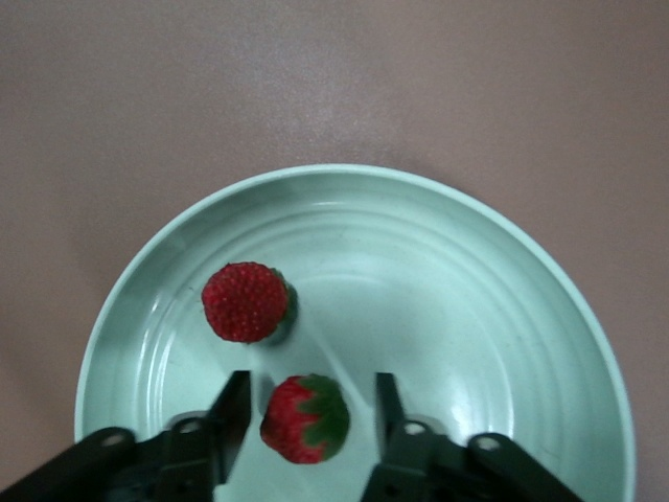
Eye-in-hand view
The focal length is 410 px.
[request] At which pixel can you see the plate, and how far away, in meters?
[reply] [491, 314], 0.153 metres
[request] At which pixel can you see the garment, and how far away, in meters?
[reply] I'd need a view that shows the garment, and this one doesn't.
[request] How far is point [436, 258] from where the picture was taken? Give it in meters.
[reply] The photo places point [436, 258] at a depth of 0.155 metres.
